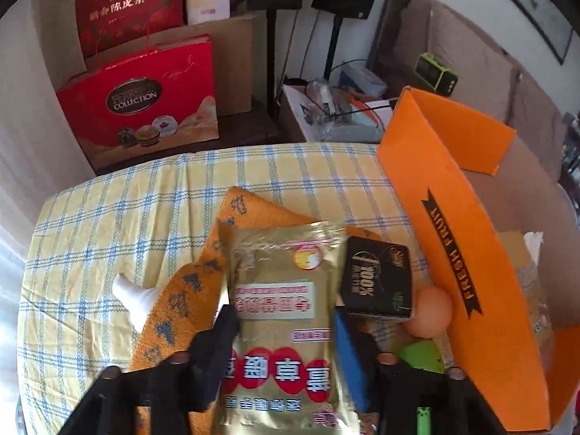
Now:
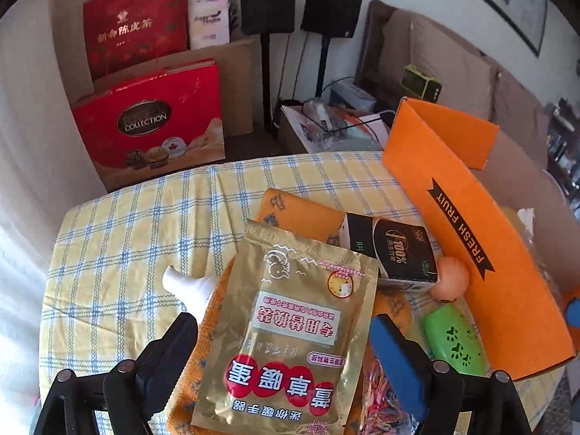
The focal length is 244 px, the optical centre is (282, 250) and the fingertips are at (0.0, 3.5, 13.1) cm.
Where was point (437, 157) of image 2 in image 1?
[436, 162]
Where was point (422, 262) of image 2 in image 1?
[394, 295]
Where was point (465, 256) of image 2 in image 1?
[452, 285]
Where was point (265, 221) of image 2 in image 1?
[225, 224]
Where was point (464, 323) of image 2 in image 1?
[438, 366]
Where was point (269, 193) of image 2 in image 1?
[231, 194]
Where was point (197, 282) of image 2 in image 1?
[142, 293]
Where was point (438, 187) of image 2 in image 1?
[433, 199]
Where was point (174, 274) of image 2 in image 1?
[122, 282]
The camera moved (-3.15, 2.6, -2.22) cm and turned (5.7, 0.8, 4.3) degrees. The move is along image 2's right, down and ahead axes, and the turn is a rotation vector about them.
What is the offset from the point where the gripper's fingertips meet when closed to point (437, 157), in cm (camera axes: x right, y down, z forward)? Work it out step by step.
In image 1: (436, 162)
Lens distortion: too large to triangulate
Estimated depth ≈ 16.6 cm
Right of the camera ≈ 13.2 cm
Down from the camera ≈ -8.0 cm
From the fingertips = (right, down, depth) - fingertips = (13.2, -8.0, 16.6) - (0.0, 3.5, 13.1) = (13.2, -11.5, 3.5) cm
Between the fingers? no
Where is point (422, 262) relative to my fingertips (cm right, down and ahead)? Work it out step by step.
In image 1: (394, 295)
Lens distortion: large, but it has little effect on this depth
Corrected for the turn = (394, 295) rotated by (-5.7, -0.8, -4.3) degrees = (396, 312)
Disparity in y = 312 - 262 = 50 px
Pixels from centre = 312 - 250 = 62 px
Depth = (focal length · move down - pixels from centre · move ahead) / disparity = (244 · 2.6 - 62 · (-2.22)) / 50 = (634.4 - (-137.64)) / 50 = 772.04 / 50 = 15.4 cm
Right of the camera ≈ 10.0 cm
Down from the camera ≈ 0.9 cm
From the fingertips = (right, down, depth) - fingertips = (10.0, 0.9, 15.4) - (0.0, 3.5, 13.1) = (10.0, -2.6, 2.3) cm
Between the fingers? no
